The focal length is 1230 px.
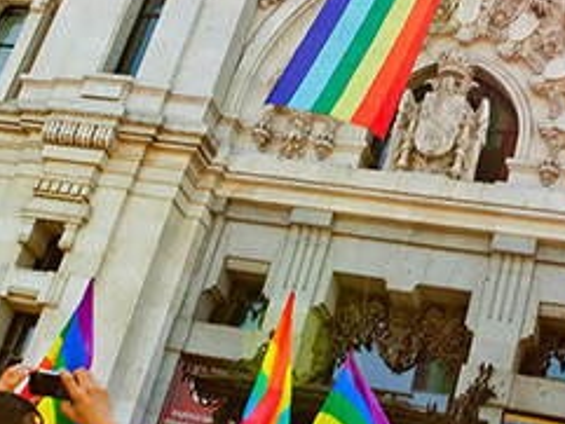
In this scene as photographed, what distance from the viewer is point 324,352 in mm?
18804

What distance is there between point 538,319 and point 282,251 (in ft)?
13.4

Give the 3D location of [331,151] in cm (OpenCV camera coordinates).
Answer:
(81, -99, 1998)

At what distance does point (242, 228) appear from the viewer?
19896 mm

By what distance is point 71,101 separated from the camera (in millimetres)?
20405

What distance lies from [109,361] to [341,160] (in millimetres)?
4824

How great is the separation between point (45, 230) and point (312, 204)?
4.29 meters

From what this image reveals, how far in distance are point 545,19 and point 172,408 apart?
865 cm

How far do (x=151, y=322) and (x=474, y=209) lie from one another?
16.9 ft

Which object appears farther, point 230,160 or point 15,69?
point 15,69

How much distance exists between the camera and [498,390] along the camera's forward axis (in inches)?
675

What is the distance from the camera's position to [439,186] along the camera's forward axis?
18.8 meters

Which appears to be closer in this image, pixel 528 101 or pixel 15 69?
pixel 528 101

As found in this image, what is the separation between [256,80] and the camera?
21270 millimetres

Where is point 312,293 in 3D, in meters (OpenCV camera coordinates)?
(0.48, 1.23, 18.94)

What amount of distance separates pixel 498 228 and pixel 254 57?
18.3 ft

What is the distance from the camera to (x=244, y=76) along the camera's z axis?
21.2m

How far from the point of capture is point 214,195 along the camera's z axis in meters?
20.0

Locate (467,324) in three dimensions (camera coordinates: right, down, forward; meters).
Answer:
(2.70, 1.63, 17.97)

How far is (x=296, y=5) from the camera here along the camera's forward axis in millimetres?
21552
